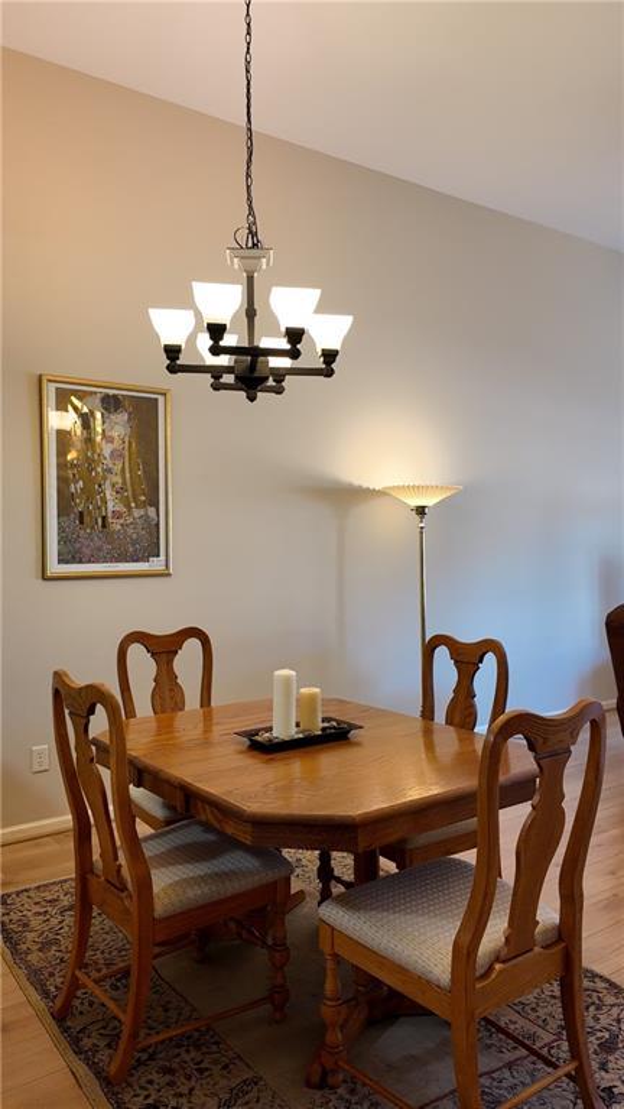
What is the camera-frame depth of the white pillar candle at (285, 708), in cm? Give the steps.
Edge pixels: (285, 668), (283, 739)
Physical size parallel to the image plane ≈ 19.5 cm
Apparent size = √((285 - 283)² + (739 - 668)²) = 71 px
Focal length ≈ 810 px
Distance = focal length · physical size / apparent size = 810 · 19.5 / 71 = 222.5 cm
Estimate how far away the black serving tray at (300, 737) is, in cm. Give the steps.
Edge pixels: (246, 744), (360, 725)
Physical size parallel to the image plane ≈ 32.3 cm
Apparent size = √((360 - 246)² + (744 - 725)²) = 116 px
Distance = focal length · physical size / apparent size = 810 · 32.3 / 116 = 225.5 cm
